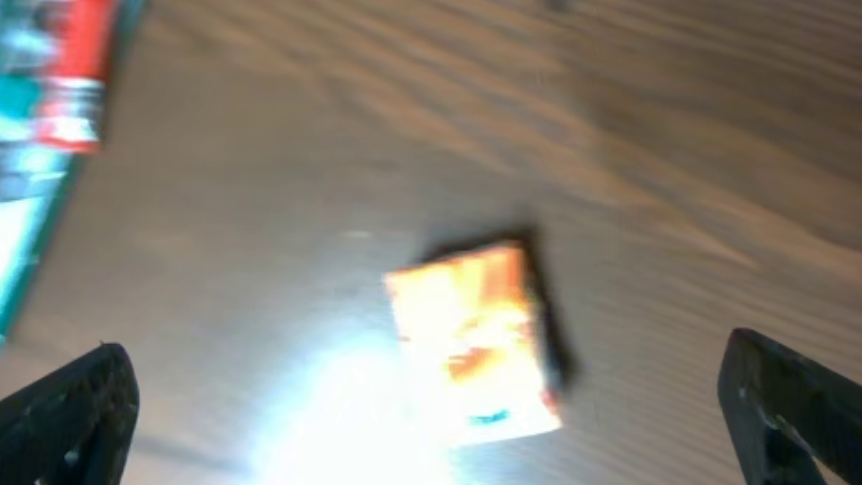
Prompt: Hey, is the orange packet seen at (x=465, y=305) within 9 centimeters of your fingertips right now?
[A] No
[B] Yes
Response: A

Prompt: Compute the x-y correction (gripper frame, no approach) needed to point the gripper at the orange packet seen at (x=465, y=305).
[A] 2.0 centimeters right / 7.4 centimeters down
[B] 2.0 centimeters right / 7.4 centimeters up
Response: A

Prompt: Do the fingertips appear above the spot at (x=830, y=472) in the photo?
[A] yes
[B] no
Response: A

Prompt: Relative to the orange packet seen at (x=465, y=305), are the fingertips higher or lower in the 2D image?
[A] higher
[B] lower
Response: B

